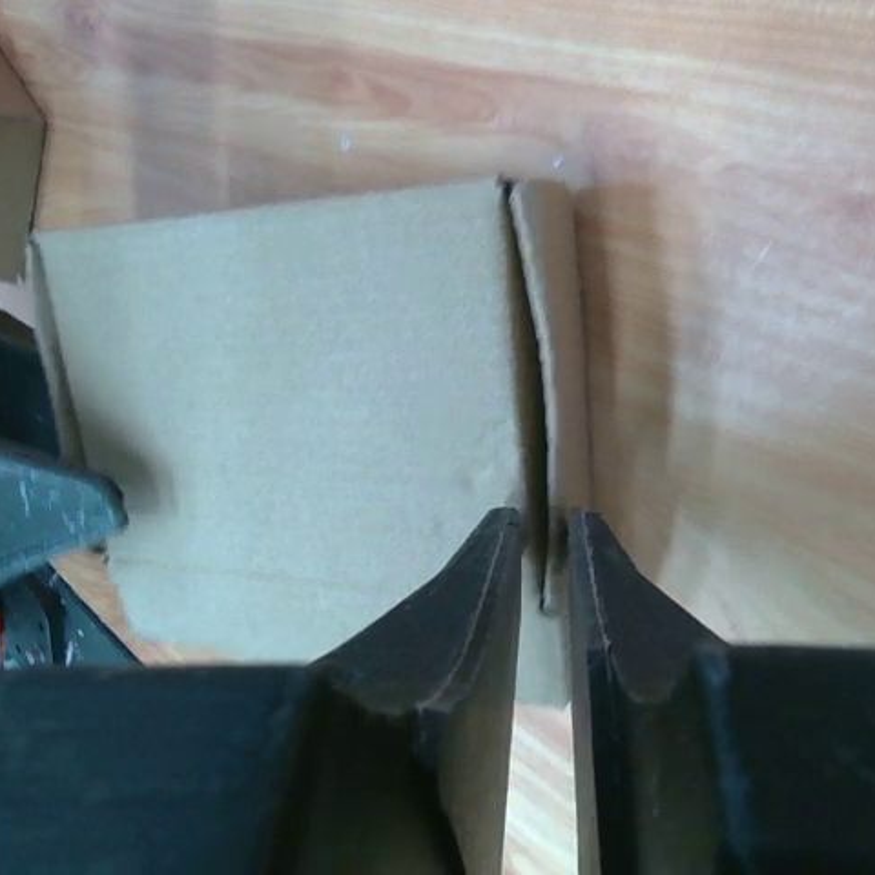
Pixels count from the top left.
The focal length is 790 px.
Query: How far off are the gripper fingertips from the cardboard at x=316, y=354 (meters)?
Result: 0.055 m
